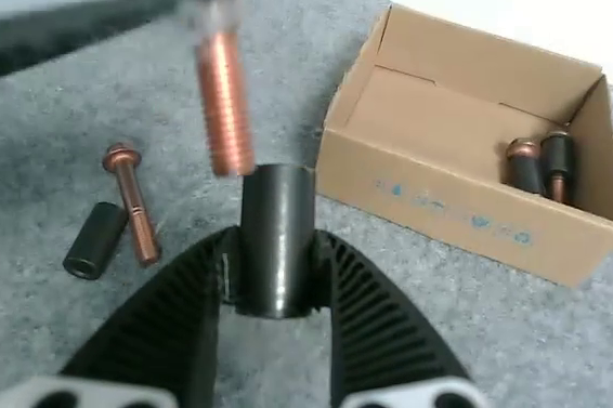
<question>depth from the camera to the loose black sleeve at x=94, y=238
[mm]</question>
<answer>230 mm.</answer>
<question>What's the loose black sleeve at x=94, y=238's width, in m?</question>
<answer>0.018 m.</answer>
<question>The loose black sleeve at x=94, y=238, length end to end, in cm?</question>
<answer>3.8 cm.</answer>
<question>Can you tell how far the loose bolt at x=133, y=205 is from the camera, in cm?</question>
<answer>25.1 cm.</answer>
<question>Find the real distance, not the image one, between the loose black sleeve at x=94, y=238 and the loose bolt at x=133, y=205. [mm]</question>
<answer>27 mm.</answer>
